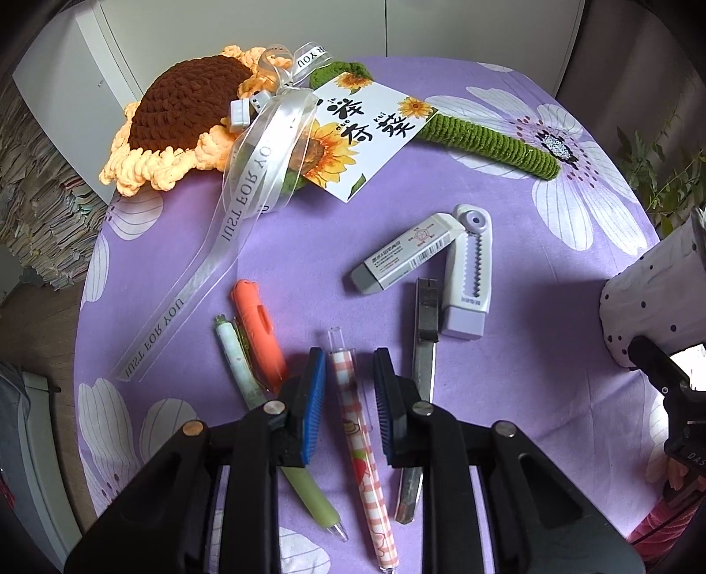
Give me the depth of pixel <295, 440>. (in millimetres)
71

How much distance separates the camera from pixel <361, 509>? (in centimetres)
9.9

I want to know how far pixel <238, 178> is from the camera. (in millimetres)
132

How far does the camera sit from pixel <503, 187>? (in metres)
0.168

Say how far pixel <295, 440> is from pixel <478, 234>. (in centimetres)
13.4

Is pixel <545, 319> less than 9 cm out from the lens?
No.

